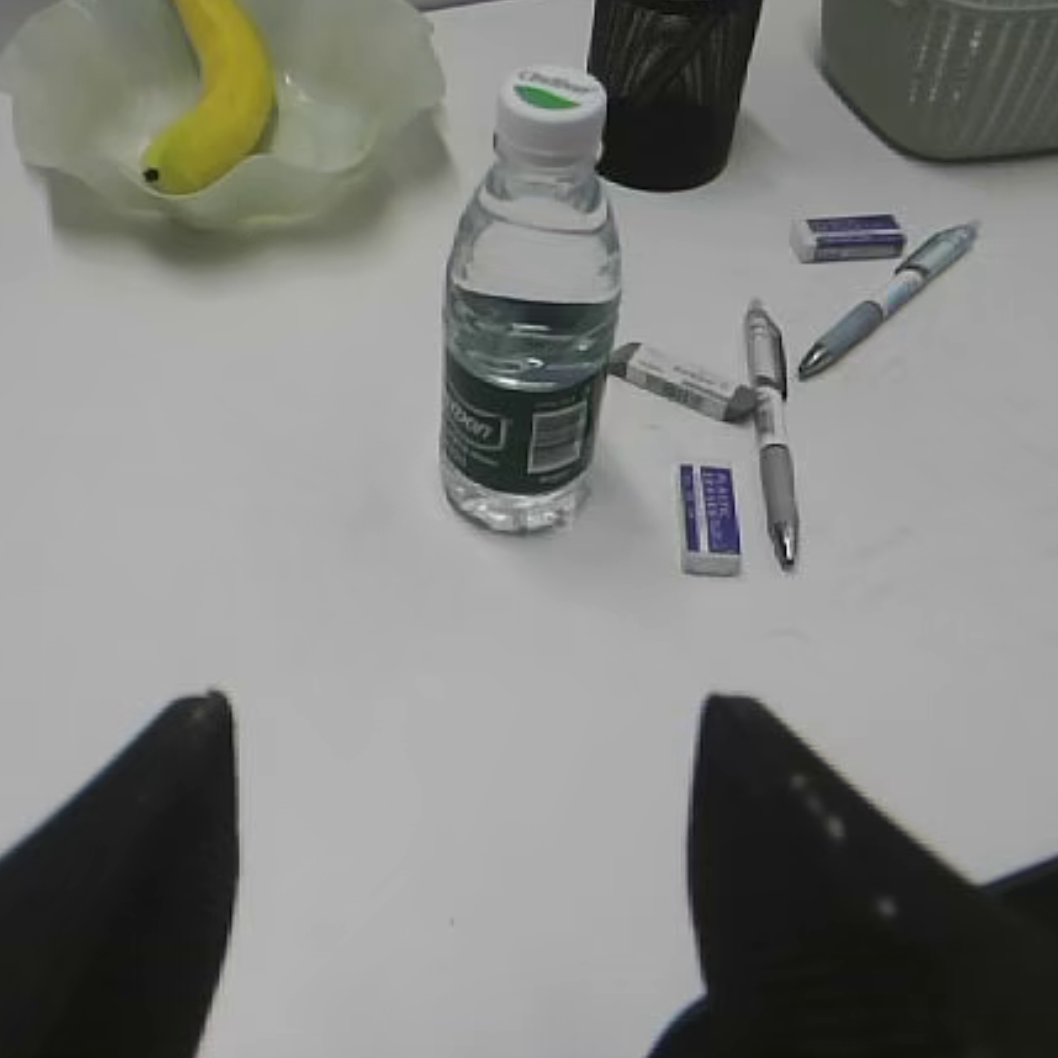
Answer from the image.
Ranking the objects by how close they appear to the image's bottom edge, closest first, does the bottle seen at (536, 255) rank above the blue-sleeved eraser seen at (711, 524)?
no
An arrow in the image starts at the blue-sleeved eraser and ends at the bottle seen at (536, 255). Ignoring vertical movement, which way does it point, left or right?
left
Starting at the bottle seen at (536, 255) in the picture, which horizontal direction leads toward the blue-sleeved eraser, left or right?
right
